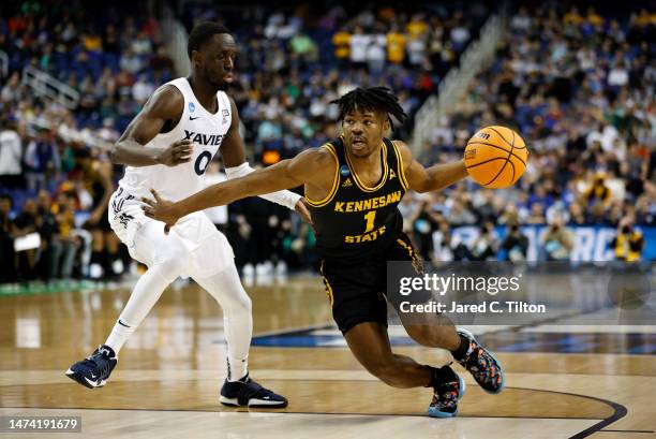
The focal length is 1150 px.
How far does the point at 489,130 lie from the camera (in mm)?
6688

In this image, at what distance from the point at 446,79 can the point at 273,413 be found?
804 inches

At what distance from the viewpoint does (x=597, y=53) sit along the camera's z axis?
25375 mm

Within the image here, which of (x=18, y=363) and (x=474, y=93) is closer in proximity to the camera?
(x=18, y=363)

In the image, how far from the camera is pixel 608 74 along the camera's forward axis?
24531mm

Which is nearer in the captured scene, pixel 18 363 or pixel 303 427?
pixel 303 427

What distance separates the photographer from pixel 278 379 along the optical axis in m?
7.93

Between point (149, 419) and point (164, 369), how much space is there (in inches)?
88.3

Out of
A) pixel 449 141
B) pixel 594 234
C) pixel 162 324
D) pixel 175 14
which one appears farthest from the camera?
pixel 175 14

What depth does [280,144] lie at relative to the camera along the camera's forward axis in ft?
76.9

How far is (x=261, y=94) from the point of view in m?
25.9

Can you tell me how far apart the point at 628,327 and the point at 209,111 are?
246 inches

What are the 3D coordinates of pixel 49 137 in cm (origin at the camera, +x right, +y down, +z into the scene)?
(-496, -145, 2052)

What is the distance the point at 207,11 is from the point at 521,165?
946 inches

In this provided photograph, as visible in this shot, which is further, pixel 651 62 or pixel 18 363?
pixel 651 62

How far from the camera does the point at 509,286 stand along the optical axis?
33.3ft

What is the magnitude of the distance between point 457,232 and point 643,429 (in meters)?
14.4

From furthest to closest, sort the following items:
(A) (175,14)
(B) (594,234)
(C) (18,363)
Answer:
(A) (175,14) > (B) (594,234) > (C) (18,363)

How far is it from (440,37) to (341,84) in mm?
2937

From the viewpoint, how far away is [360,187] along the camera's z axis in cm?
622

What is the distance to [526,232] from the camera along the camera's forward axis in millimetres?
19750

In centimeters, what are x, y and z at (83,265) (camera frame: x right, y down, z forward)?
(-400, 75, 1878)

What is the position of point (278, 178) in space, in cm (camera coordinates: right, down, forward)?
(-26, -22, 609)
